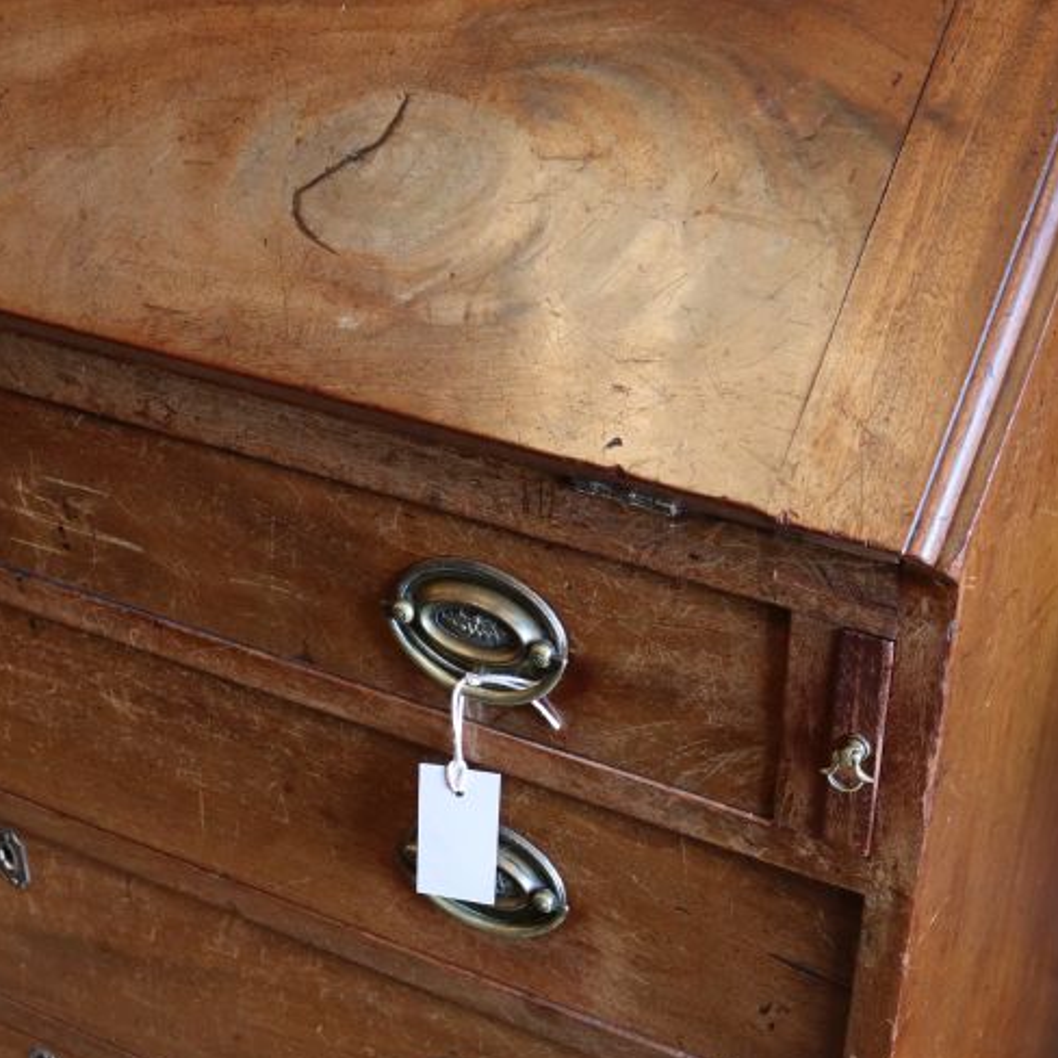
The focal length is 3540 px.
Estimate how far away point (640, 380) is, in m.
1.48
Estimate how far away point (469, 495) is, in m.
1.54
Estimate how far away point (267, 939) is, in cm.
179.9
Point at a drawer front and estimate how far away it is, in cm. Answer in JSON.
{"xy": [159, 755], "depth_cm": 176.6}
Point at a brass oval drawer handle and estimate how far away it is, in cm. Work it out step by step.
Position in the image: (480, 631)
Endpoints: (393, 590), (564, 673)
Size in the image = √((564 - 393)² + (673 - 590)²) = 190 px
True size ≈ 8.5 cm
Depth = focal length · true size / size in the image = 3540 · 8.5 / 190 = 158.4 cm
